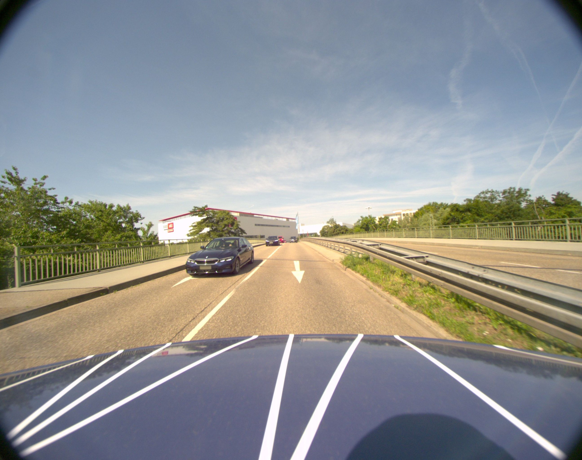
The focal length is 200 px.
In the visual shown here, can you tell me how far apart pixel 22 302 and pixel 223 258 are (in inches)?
191

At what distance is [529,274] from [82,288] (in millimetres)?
13834

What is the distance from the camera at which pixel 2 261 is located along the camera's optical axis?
6.89 meters

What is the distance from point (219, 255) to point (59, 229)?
1394cm

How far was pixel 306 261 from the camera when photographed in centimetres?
1220

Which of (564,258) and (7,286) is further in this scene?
(564,258)

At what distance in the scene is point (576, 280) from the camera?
559 cm

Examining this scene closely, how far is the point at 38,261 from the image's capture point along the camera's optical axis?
759 centimetres

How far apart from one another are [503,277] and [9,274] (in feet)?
52.1

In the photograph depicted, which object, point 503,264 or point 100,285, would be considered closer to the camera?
point 100,285

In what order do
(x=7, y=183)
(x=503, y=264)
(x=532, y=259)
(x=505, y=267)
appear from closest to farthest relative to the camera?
(x=505, y=267) → (x=503, y=264) → (x=532, y=259) → (x=7, y=183)

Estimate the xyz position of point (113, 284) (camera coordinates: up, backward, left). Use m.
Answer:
(-1.69, -6.64, 5.80)

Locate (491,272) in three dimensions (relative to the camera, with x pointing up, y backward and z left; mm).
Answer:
(-1350, -6883, -6706)

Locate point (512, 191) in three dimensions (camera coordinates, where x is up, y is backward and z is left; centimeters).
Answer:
(939, -4753, -5119)

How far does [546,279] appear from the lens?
19.1 ft

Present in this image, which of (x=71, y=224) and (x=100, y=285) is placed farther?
(x=71, y=224)

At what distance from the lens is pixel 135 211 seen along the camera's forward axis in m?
54.1

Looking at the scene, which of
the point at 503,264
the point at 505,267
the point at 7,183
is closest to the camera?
the point at 505,267

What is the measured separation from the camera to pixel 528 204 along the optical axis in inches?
2163

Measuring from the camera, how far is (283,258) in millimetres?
13467

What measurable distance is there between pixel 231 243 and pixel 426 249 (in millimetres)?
13626

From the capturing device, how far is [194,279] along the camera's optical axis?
774 cm

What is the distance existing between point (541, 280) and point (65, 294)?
43.1 ft
